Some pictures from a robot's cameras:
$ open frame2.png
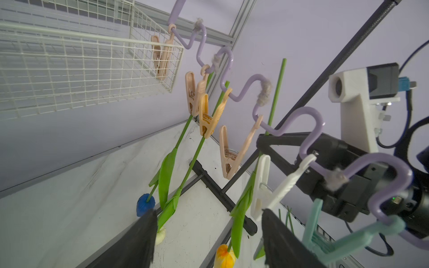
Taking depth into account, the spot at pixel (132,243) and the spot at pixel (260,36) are 0.676 m apart.
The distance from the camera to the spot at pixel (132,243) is 0.063 m.
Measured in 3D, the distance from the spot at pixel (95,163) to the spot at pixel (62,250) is 0.203 m.
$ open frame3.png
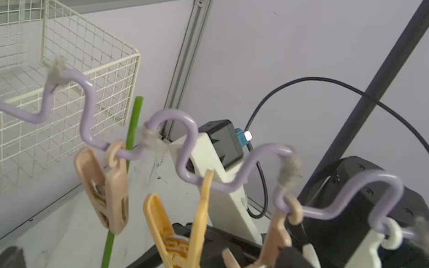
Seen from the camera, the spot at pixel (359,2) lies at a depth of 0.582 m.
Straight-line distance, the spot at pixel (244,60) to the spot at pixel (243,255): 0.540 m.
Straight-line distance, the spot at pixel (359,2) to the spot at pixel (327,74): 0.136 m.
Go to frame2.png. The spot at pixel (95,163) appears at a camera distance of 0.444 m.
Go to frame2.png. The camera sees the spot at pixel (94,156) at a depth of 0.466 m.
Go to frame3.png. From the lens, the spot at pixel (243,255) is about 0.232 m away.
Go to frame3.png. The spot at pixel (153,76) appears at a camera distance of 0.693 m.
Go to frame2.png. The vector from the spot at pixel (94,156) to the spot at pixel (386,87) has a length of 0.632 m.
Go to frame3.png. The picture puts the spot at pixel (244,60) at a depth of 0.715 m.
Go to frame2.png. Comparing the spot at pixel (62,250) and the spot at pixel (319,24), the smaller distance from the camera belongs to the spot at pixel (62,250).
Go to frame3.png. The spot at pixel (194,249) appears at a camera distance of 0.167 m.
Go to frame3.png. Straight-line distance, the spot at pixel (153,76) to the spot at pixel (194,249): 0.571 m.
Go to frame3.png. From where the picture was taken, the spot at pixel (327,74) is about 0.654 m away.
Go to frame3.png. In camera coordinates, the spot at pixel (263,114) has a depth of 0.747 m.
